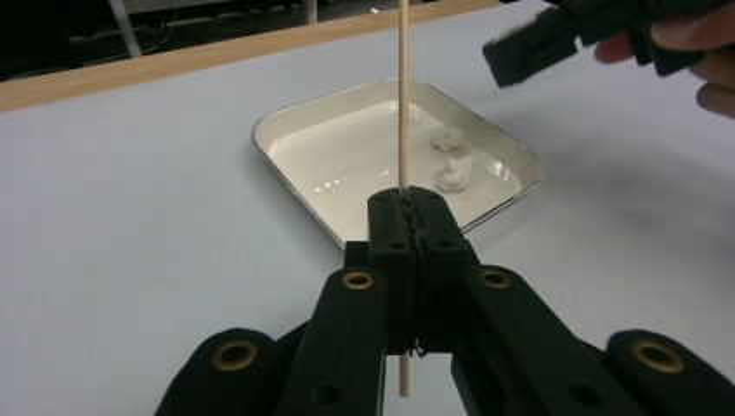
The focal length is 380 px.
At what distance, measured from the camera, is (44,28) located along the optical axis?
4.116 feet

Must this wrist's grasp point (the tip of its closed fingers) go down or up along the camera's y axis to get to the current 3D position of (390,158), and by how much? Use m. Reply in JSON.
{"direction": "up", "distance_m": 0.042}

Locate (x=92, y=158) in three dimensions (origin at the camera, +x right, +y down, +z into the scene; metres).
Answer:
(-0.183, -0.033, 0.248)

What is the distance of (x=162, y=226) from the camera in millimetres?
212

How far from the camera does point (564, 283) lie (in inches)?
7.89

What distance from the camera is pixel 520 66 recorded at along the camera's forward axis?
195 mm

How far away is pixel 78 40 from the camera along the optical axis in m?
1.50

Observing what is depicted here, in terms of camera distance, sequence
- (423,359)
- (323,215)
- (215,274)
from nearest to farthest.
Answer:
(423,359)
(215,274)
(323,215)

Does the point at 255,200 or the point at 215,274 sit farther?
the point at 255,200

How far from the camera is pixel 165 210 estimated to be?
22.0 cm

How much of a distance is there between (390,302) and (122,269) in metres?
0.17

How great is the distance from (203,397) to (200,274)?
15.4 cm

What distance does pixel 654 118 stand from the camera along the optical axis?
1.070 feet

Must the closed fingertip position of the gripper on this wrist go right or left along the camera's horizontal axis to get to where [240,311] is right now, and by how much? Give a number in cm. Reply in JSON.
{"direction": "left", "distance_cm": 7.0}

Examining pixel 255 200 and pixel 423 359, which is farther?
pixel 255 200

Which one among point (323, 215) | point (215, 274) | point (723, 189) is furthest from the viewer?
point (723, 189)

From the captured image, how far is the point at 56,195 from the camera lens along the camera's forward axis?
223mm

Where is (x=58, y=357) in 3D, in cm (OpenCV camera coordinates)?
(-13.2, 6.4, 15.9)

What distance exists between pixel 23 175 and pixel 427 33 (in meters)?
0.39

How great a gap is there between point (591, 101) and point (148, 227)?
36.9 cm

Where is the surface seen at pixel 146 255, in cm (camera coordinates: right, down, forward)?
(-11.7, 2.5, 19.8)

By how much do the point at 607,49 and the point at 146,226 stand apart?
11.15 inches

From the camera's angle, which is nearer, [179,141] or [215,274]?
[215,274]

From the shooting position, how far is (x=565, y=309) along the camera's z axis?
19.0cm

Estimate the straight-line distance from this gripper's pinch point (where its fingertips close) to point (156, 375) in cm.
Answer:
12.4

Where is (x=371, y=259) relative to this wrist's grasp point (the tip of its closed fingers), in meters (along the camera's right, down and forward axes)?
(-0.009, 0.003, -0.034)

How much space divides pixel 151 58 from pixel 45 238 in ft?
0.86
